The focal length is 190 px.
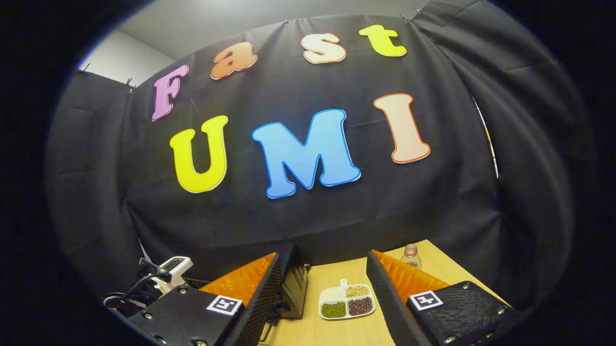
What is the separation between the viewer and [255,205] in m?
0.659

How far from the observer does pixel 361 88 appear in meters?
0.608

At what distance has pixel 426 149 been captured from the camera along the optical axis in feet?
1.946

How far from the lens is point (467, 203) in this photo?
563mm

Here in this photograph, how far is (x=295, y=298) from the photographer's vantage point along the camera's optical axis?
37.2 centimetres

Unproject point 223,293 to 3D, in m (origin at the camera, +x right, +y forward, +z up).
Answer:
(-0.051, 0.079, -0.079)

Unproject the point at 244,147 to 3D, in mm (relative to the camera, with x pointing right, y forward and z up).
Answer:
(-232, 648, 108)

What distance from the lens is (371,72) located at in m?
0.602

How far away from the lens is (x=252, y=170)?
2.139 feet

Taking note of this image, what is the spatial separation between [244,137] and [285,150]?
0.552ft

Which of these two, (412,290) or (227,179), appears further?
(227,179)

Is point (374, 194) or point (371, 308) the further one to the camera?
point (374, 194)

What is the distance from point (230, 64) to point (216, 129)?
355 mm

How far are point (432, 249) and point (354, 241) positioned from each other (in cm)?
32.7

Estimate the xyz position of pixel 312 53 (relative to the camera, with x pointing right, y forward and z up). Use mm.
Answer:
(10, 623, 566)

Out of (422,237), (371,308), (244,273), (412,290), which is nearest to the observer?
(412,290)

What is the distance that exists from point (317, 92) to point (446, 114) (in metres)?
0.535

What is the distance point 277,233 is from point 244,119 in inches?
19.71

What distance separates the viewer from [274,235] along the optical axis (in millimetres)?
662

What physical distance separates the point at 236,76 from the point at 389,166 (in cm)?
73.5

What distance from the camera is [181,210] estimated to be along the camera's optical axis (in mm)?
674

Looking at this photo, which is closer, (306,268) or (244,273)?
(244,273)

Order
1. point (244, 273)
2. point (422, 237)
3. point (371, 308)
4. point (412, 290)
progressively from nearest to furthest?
1. point (412, 290)
2. point (244, 273)
3. point (371, 308)
4. point (422, 237)
